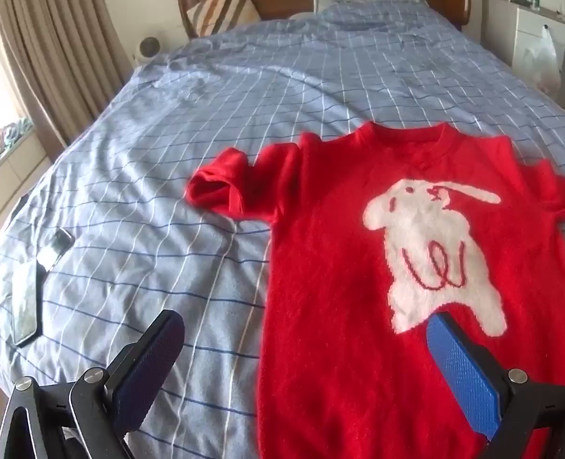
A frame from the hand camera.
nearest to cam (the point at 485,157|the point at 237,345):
point at 237,345
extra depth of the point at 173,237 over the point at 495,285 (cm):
14.2
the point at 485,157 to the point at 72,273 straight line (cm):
64.6
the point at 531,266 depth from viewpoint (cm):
22.0
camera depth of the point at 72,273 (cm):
35.5
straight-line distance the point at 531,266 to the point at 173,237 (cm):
42.7
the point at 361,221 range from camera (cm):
30.9
